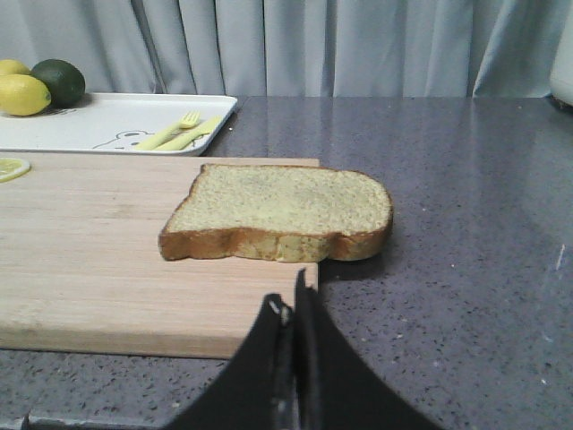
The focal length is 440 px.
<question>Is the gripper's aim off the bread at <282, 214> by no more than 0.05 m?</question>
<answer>Yes</answer>
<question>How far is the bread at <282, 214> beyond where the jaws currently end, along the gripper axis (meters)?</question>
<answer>0.162 m</answer>
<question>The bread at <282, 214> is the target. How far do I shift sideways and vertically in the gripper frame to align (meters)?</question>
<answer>Left: 0.005 m and down: 0.033 m</answer>
